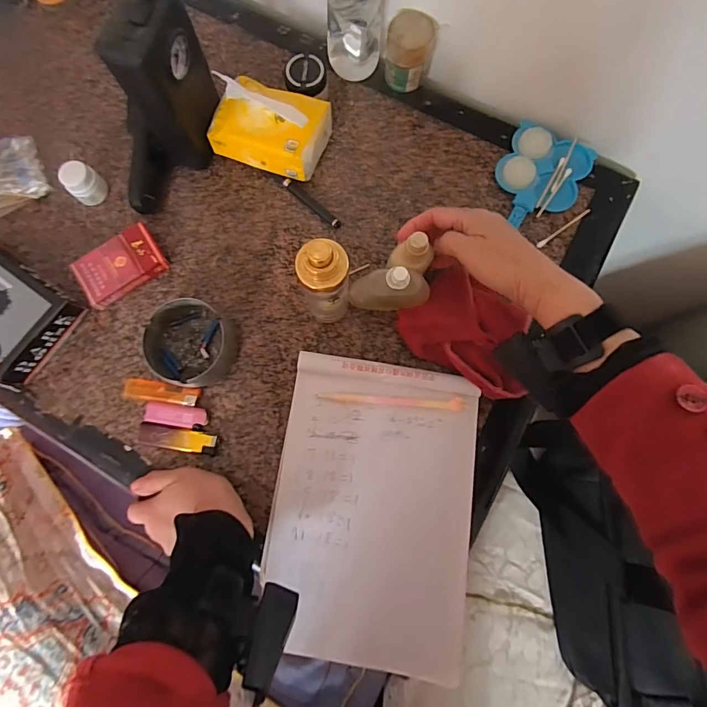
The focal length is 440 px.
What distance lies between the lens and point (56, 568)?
64.9 cm

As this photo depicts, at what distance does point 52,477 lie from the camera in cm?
71.1

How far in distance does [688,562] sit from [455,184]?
393 millimetres

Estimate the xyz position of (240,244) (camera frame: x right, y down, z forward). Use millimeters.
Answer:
(-130, -128, 486)

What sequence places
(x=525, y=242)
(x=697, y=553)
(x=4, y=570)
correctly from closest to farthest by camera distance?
(x=697, y=553) → (x=525, y=242) → (x=4, y=570)

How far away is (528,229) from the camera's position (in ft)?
1.616

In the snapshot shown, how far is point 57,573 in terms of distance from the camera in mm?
646

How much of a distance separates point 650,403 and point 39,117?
2.289 ft

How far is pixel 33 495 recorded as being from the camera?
0.689 meters

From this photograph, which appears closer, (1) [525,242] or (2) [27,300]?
(1) [525,242]

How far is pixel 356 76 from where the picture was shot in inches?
19.78

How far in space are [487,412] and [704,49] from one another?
0.390 metres

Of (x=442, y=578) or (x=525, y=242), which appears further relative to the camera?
(x=442, y=578)

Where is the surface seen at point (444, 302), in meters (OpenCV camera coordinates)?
(0.092, -0.056, 0.453)

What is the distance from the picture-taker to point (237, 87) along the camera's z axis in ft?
1.405

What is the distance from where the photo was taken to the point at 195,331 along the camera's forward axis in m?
0.472

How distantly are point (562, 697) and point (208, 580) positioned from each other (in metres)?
0.707

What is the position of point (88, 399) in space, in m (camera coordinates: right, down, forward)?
(-0.284, 0.046, 0.462)

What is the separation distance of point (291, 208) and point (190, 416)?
0.838ft

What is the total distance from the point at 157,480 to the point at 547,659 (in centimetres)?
69.1

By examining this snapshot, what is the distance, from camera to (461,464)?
453 mm

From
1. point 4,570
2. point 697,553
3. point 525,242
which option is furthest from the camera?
point 4,570

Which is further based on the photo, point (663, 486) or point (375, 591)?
point (375, 591)
